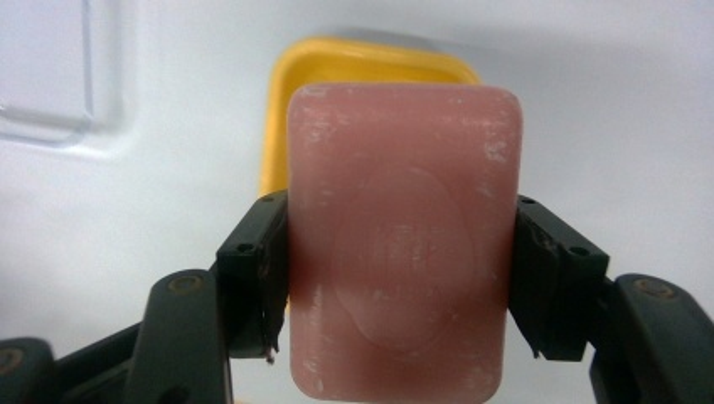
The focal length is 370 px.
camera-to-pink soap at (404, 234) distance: 0.072 metres
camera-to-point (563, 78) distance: 0.177 metres
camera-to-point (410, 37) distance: 0.181 metres
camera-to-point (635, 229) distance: 0.191 metres
